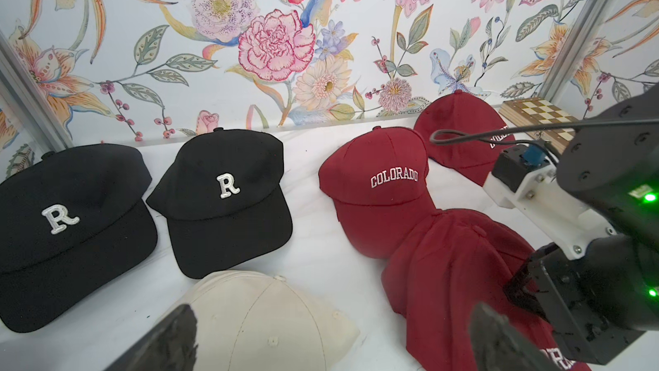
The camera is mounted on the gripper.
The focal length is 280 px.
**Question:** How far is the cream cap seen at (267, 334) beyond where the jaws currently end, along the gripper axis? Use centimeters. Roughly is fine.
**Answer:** 8 cm

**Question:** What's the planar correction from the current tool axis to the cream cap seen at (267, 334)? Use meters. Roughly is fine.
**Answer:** Left 0.06 m, down 0.14 m

